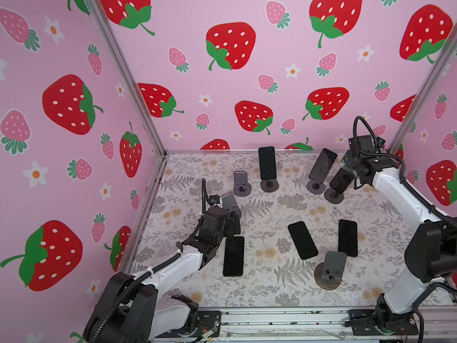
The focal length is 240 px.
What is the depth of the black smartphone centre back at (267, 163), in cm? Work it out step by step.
Actual size: about 14.5 cm
Edge pixels: (266, 146), (268, 180)
Size in the image = sqrt((268 - 266)^2 + (180 - 146)^2) = 34 px
Depth = focal length * actual size / size in the image = 240 * 14.5 / 34 = 102.4 cm
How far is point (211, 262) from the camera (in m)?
0.88
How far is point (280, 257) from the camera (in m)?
0.89
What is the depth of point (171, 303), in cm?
62.4
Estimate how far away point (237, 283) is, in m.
0.83
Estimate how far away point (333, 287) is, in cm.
82.3
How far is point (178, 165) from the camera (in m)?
1.18
